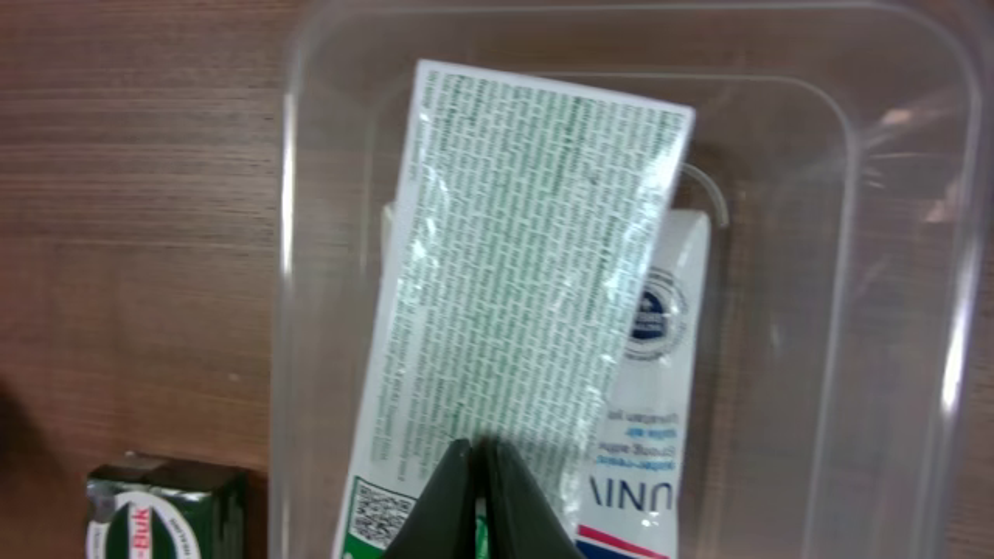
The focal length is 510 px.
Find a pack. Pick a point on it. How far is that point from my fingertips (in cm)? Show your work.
Where the fingertips would meet: at (491, 462), depth ~ 9.5 cm
Pack: at (513, 280), depth ~ 11.2 cm
Forward = object depth - fingertip depth = 11.2 - 9.5 = 1.7 cm
Right of the fingertips ~ 0.5 cm
Down from the fingertips ~ -3.4 cm
Total distance = sqrt(forward**2 + right**2 + down**2) = sqrt(1.7**2 + 0.5**2 + (-3.4)**2) = 3.8 cm
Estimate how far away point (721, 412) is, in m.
0.193
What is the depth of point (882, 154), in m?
0.177
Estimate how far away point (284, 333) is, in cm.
22.3
